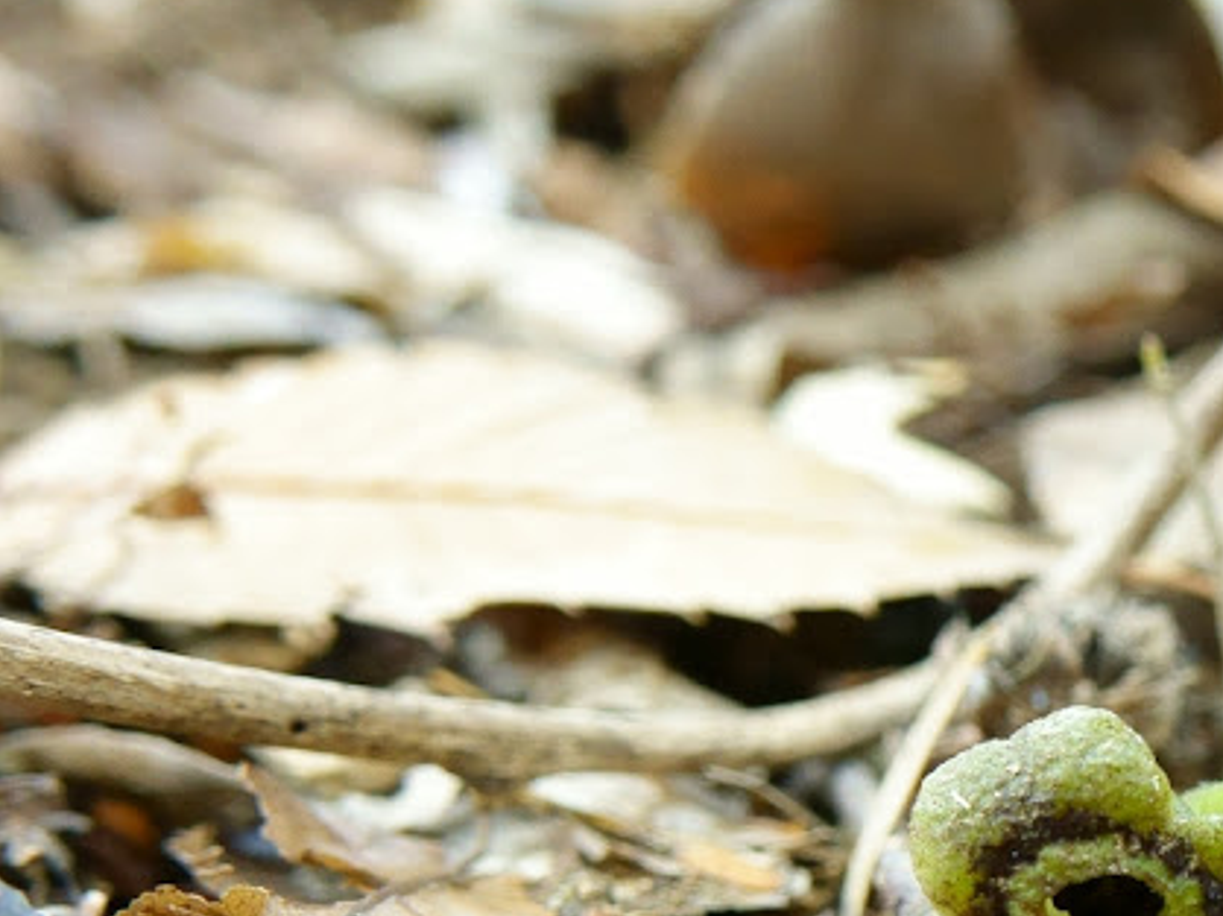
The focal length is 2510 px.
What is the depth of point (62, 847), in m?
0.14
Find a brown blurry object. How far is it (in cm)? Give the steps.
Location: (855, 118)
Edges: (665, 174), (1022, 71)
Span in pixels = √((1022 - 665)² + (174 - 71)²) = 372 px
Actual span ≈ 2.8 cm
Distance = focal length × actual span / span in pixels = 2510 × 2.8 / 372 = 18.9 cm
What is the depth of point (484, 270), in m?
0.21
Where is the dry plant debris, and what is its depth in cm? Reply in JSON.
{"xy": [434, 501], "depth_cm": 15.8}
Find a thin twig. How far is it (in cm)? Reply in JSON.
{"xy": [1215, 554], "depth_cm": 14.0}
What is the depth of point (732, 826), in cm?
13.9
